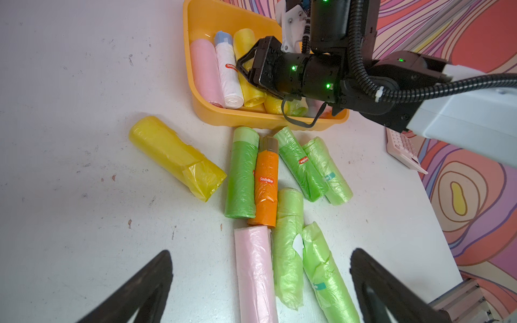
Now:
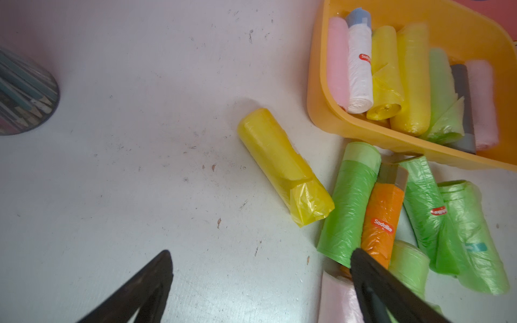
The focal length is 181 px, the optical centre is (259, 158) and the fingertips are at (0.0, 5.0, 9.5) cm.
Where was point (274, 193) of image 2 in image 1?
[179, 183]
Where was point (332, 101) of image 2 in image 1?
[203, 100]
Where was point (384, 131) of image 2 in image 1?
[254, 115]
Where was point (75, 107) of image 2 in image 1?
out of view
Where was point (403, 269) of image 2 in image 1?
[285, 205]
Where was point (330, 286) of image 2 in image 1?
[237, 236]
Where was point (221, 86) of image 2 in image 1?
[107, 106]
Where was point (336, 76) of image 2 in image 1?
[208, 82]
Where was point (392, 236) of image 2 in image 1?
[275, 186]
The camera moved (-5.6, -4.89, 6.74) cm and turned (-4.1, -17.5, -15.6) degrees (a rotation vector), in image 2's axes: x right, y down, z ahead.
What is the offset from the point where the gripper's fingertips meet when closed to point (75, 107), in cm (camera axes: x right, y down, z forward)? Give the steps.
In image 1: out of view, so can't triangulate
Estimated depth ≈ 21.0 cm
Right of the camera ≈ -21.4 cm
Down from the camera ≈ -5.5 cm
From the fingertips = (right, down, depth) - fingertips = (-21.4, -5.5, 21.0) - (0.0, 5.0, 9.5) = (-21.4, -10.5, 11.5) cm
Is that point where the fingertips would close? no
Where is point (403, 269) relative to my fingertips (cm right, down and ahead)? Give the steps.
In image 1: (285, 205)
Lens distortion: small
With the camera's turn undone = (285, 205) rotated by (4.1, 17.5, 15.6) degrees = (331, 208)
Disparity in x = 331 - 403 = -72 px
Pixels from centre = 331 - 259 = 72 px
Depth = (focal length · move right - pixels from centre · move ahead) / disparity = (181 · (-5.6) - 72 · 6.74) / (-72) = (-1013.6 - 485.28) / (-72) = -1498.88 / (-72) = 20.8 cm
Right of the camera ≈ 16.7 cm
Down from the camera ≈ 12.0 cm
From the fingertips = (right, down, depth) - fingertips = (16.7, 12.0, 20.8) - (0.0, 5.0, 9.5) = (16.7, 7.0, 11.3) cm
Is that point where the fingertips would close? no
